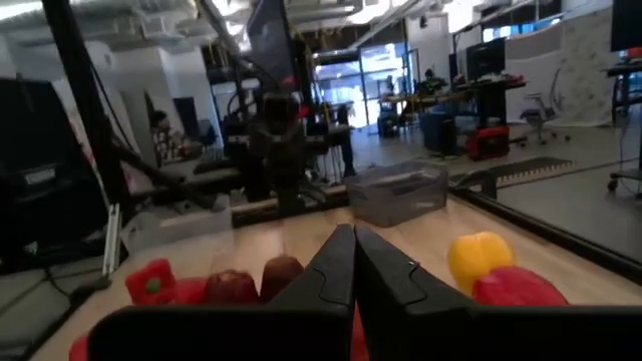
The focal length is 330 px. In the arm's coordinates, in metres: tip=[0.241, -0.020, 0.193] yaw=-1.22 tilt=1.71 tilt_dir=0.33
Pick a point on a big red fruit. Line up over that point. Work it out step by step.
Big red fruit: pixel (231, 284)
Spot straight below the gripper: below the picture
Error right in the picture ≈ -0.138 m
Error up in the picture ≈ 0.223 m
Picture right, in the arm's axes = (cos(yaw), sin(yaw)) = (cos(-1.22), sin(-1.22)) = (0.344, -0.939)
Picture up, in the arm's axes = (-sin(yaw), cos(yaw)) = (0.939, 0.344)
Move = error right × picture right + error up × picture up = -0.138 × (0.344, -0.939) + 0.223 × (0.939, 0.344) = (0.162, 0.206) m
New position = tip + move = (0.241, -0.020) + (0.162, 0.206) = (0.403, 0.186) m
Distance to move = √(0.162² + 0.206²) = 0.262 m
Lined up to begin with (within 0.02 m)? 0.262 ≥ 0.02, so no
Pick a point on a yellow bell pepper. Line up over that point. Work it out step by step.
Yellow bell pepper: pixel (479, 252)
Spot straight below the gripper: below the picture
Error right in the picture ≈ 0.141 m
Error up in the picture ≈ 0.241 m
Picture right, in the arm's axes = (cos(yaw), sin(yaw)) = (cos(-1.22), sin(-1.22)) = (0.344, -0.939)
Picture up, in the arm's axes = (-sin(yaw), cos(yaw)) = (0.939, 0.344)
Move = error right × picture right + error up × picture up = 0.141 × (0.344, -0.939) + 0.241 × (0.939, 0.344) = (0.275, -0.049) m
New position = tip + move = (0.241, -0.020) + (0.275, -0.049) = (0.516, -0.069) m
Distance to move = √(0.275² + (-0.049)²) = 0.279 m
Lined up to begin with (within 0.02 m)? 0.279 ≥ 0.02, so no
